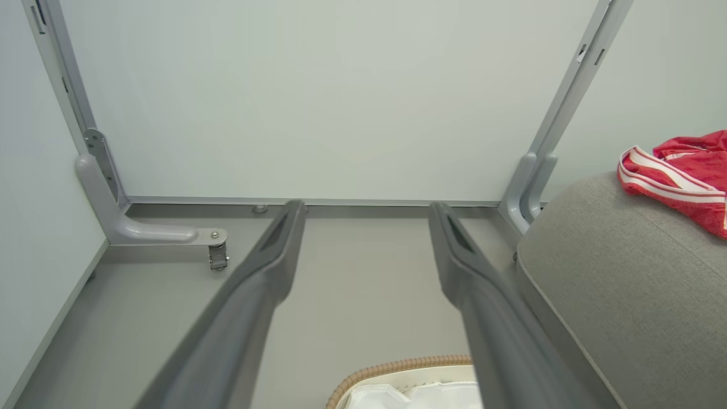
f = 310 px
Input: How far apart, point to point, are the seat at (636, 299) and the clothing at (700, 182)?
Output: Around 18.1 cm.
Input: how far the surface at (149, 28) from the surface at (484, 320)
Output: Around 68.8 cm.
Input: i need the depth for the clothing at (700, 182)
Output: Around 40.7 cm.
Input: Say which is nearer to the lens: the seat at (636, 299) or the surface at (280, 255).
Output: The surface at (280, 255).
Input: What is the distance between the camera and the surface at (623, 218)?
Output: Around 46.1 cm.
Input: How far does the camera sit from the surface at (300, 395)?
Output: Around 49.3 cm.
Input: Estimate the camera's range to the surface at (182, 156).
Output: Around 66.9 cm.
